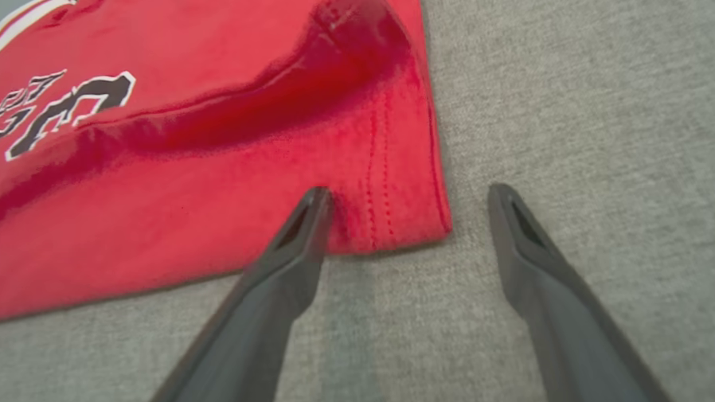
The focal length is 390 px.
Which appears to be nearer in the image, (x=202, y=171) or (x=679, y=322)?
(x=679, y=322)

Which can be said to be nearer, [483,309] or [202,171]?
[483,309]

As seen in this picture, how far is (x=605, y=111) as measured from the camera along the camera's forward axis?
0.093m

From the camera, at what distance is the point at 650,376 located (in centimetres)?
5.7

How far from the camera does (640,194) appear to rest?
0.274 feet

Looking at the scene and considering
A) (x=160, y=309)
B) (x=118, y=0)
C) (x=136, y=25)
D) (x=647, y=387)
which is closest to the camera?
(x=647, y=387)

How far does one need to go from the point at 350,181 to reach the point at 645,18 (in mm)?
96

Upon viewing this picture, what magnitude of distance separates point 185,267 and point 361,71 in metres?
0.081

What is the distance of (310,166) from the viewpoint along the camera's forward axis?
0.124 metres

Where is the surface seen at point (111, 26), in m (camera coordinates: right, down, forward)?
(-0.155, -0.110, 0.248)

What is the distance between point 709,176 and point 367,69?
9.1 cm

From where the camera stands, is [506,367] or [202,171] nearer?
[506,367]

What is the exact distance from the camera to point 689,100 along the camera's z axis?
0.085 meters

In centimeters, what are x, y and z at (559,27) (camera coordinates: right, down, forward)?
(6.0, -5.2, 10.8)

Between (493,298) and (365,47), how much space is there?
76mm

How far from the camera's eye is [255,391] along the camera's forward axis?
0.068 m

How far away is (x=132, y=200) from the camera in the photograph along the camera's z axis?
0.149 meters

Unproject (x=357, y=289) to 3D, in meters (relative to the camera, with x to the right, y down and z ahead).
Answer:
(0.000, 0.023, 0.105)

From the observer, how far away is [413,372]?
0.092 metres

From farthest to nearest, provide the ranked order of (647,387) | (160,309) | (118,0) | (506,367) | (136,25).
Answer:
1. (118,0)
2. (136,25)
3. (160,309)
4. (506,367)
5. (647,387)

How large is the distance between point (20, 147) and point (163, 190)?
0.127m

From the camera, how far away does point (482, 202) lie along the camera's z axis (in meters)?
0.098

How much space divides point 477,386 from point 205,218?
0.309 ft
